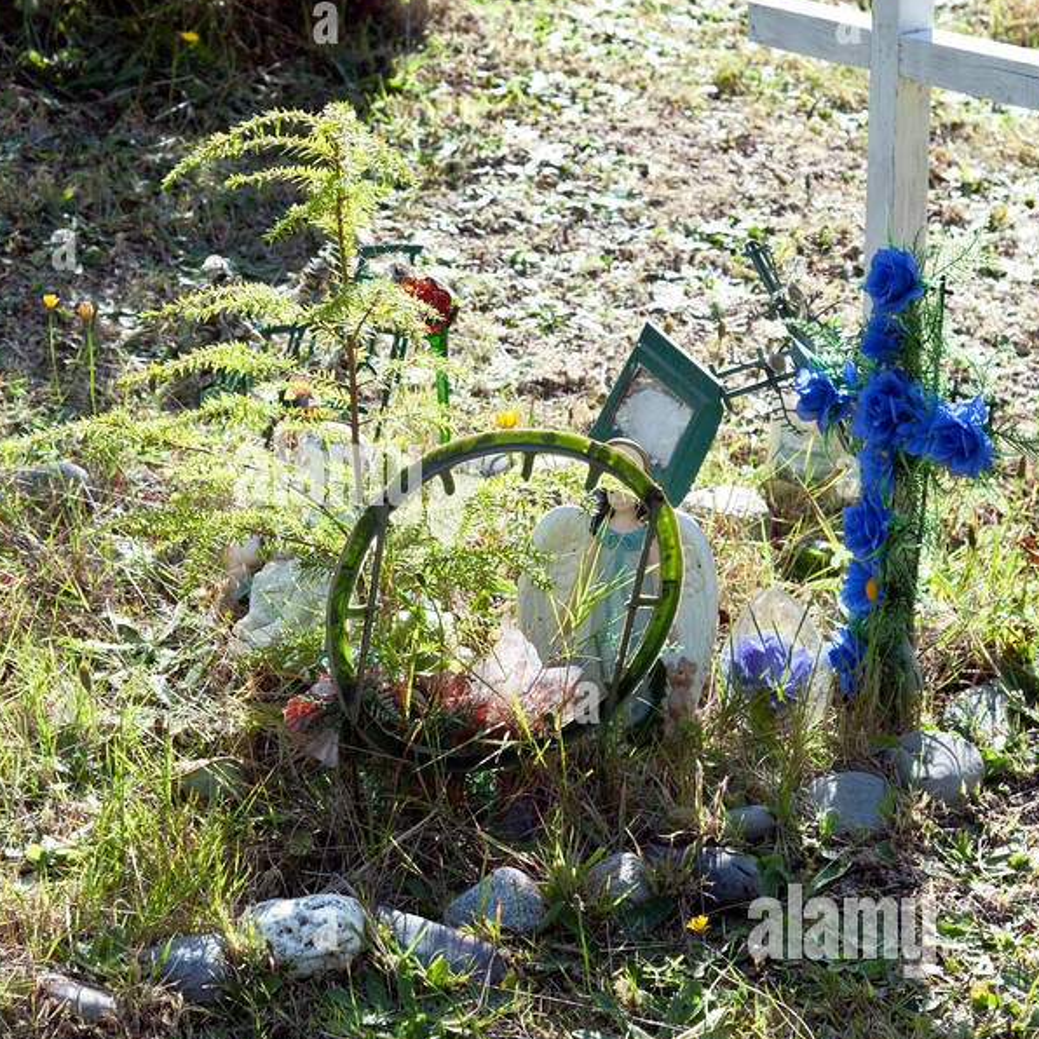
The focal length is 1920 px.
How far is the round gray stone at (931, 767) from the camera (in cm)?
346.7
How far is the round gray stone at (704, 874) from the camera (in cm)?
320.7
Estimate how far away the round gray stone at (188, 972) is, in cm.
295.5
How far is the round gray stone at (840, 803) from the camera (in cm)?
338.3
